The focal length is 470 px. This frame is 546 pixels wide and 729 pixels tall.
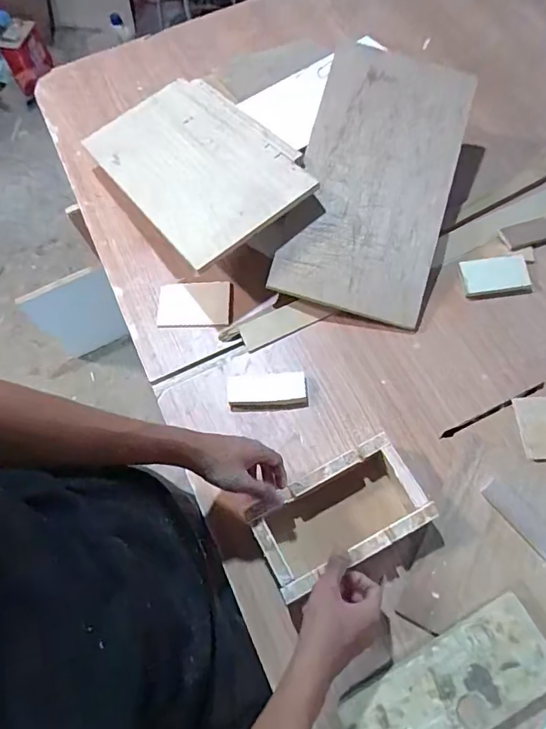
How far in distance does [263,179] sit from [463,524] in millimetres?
552

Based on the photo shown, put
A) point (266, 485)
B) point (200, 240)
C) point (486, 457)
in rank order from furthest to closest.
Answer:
point (200, 240) > point (486, 457) > point (266, 485)

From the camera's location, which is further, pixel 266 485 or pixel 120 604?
pixel 266 485

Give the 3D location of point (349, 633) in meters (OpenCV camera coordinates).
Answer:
(0.076, 0.266, 0.466)

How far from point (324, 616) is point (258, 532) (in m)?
0.129

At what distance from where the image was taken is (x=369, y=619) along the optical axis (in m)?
0.486

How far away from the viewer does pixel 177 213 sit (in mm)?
737

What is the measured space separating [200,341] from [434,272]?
0.381 meters

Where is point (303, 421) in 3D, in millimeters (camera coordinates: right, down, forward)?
(43, 81, 669)

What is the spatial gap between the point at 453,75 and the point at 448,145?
0.110 metres

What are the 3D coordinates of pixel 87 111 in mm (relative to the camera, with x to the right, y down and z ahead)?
(-371, -507, 945)

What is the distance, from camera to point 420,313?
710 mm

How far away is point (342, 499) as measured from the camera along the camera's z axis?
0.622 meters

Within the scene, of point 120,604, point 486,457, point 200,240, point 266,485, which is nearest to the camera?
point 120,604

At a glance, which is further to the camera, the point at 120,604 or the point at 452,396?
the point at 452,396

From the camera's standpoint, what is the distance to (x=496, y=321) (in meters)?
0.708

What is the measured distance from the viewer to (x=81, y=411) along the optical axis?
1.379 ft

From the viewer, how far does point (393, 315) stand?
0.710 metres

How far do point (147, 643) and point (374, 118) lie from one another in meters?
0.754

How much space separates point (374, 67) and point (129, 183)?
0.434 meters

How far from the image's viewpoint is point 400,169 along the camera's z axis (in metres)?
0.733

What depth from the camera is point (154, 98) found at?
84.2 cm
